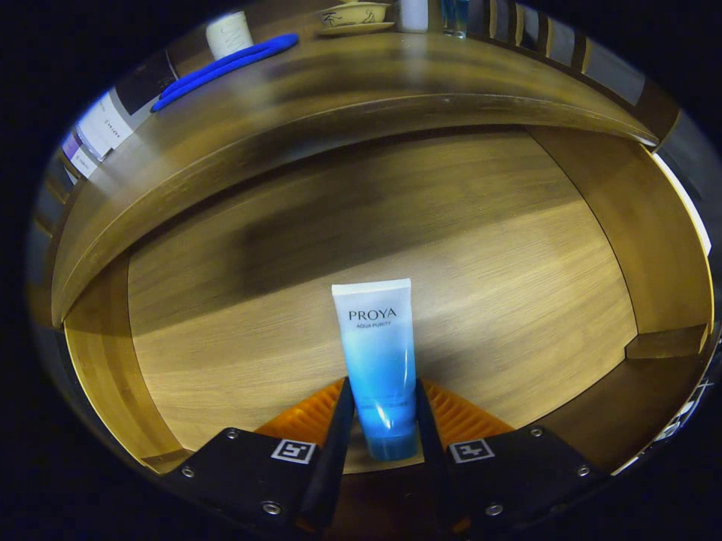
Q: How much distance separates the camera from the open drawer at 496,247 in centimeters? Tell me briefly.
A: Close to 14.9 centimetres.
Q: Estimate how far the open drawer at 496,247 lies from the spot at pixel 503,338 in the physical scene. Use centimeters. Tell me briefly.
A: About 7.1 centimetres.
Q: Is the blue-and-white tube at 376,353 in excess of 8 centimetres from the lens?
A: Yes.
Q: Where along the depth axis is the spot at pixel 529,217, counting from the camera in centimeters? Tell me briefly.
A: It's 15.2 centimetres away.
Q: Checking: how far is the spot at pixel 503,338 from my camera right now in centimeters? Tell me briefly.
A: Roughly 13.6 centimetres from the viewpoint.
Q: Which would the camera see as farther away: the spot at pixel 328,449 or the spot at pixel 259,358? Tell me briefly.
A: The spot at pixel 259,358 lies farther out.
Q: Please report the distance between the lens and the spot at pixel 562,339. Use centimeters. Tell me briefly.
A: Estimated at 12.9 centimetres.
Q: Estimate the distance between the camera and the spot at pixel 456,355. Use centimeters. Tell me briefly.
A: 13.8 centimetres.
